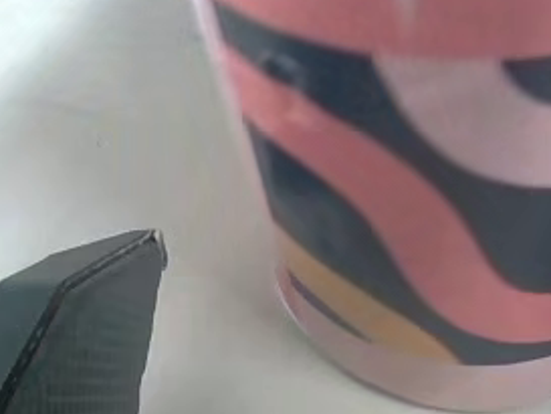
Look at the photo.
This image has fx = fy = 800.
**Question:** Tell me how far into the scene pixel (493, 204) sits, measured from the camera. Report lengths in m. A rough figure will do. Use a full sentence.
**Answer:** The range from the camera to pixel (493, 204) is 0.07 m.

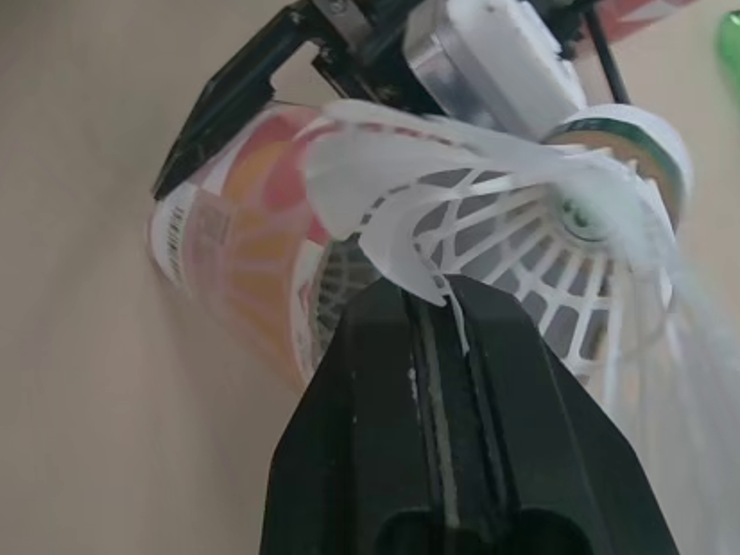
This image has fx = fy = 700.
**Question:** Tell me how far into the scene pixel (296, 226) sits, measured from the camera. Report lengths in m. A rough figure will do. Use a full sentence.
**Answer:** The range from the camera to pixel (296, 226) is 0.14 m.

